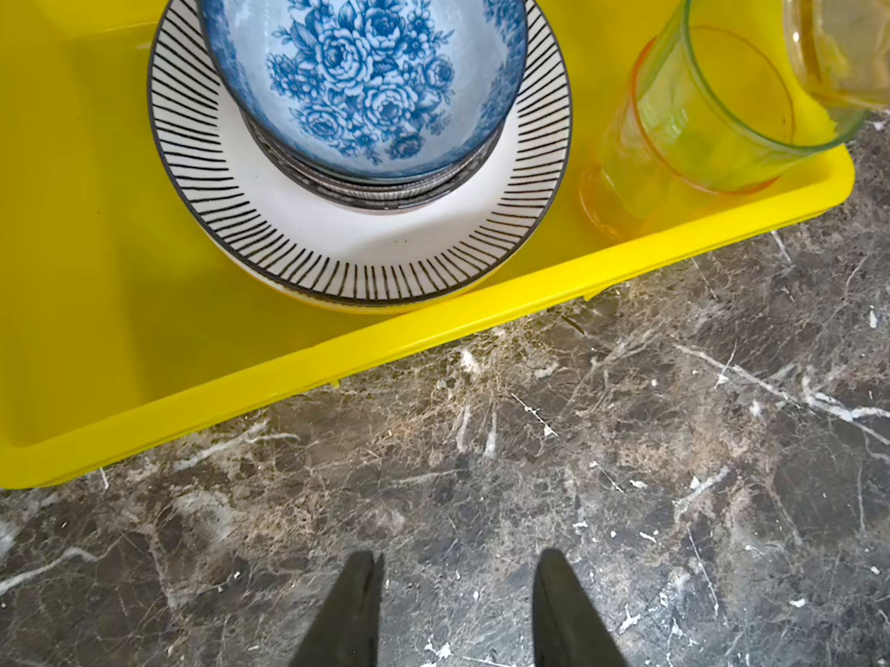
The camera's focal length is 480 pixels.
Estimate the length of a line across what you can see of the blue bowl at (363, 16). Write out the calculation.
True size ≈ 11.7 cm
Edge pixels: (204, 32), (526, 32)
Size in the image = 526 − 204 = 322 px
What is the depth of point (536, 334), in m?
0.288
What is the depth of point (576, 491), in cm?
27.2
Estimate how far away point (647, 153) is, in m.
0.214
